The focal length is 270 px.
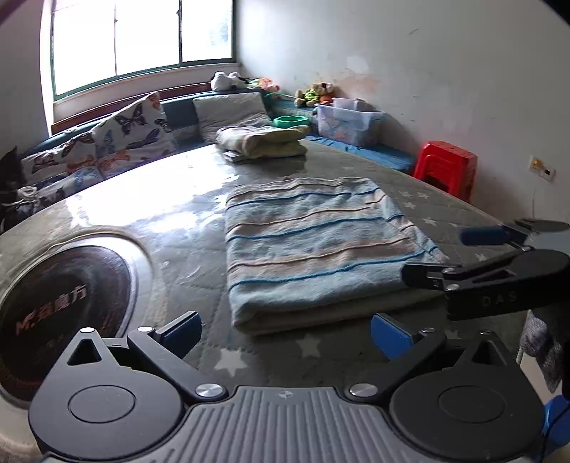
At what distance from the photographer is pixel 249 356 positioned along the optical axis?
18.2cm

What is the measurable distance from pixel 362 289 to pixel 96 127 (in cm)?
193.8

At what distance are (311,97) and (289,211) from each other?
202.1 cm

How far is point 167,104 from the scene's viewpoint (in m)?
1.646

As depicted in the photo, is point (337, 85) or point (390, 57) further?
point (337, 85)

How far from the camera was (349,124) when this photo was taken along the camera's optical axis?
1.614 metres

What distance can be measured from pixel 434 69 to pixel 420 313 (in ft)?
5.703

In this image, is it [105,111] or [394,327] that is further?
[105,111]

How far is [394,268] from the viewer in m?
0.217

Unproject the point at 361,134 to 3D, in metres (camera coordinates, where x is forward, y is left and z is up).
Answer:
(1.600, -0.490, 0.771)

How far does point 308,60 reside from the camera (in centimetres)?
187.1

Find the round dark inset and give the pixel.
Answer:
(53, 306)

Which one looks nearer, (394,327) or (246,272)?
(394,327)

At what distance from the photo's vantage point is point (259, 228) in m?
0.276

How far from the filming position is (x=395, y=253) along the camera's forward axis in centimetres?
23.7

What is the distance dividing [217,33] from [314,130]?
1.900 m

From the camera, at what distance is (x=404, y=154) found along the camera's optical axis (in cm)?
161.0

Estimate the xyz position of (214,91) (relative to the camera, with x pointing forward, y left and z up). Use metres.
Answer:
(1.959, 0.643, 1.395)
